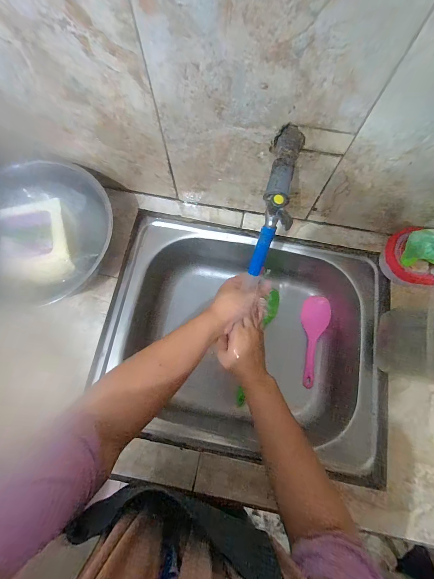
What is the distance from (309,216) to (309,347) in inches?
11.24

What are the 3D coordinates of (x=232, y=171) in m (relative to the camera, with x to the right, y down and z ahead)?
(0.024, -0.188, 0.438)

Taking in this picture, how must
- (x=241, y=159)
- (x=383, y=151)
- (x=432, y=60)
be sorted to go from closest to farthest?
(x=432, y=60), (x=383, y=151), (x=241, y=159)

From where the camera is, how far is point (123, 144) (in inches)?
16.78

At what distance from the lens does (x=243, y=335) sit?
42.6cm

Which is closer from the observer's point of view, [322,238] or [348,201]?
[348,201]

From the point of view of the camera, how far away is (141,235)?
0.548 m

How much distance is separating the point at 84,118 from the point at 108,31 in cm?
14.5

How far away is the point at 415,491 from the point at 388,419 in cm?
10.3

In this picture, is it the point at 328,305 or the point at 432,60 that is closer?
the point at 432,60

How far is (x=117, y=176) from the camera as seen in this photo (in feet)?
1.662

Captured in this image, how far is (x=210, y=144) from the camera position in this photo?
0.391 metres

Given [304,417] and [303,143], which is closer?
[303,143]

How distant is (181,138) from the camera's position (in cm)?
39.0

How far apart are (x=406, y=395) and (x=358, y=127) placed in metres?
0.417

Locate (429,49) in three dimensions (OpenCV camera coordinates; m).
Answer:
(0.185, -0.209, 0.239)

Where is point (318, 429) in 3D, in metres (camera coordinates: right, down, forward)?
(0.198, 0.274, 0.535)

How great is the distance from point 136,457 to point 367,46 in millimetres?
580

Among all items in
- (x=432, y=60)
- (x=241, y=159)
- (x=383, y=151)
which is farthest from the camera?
(x=241, y=159)

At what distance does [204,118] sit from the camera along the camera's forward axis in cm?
35.3

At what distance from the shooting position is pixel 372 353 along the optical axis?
0.492m

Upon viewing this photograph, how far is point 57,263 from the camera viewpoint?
426 mm

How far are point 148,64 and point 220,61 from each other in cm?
7.8
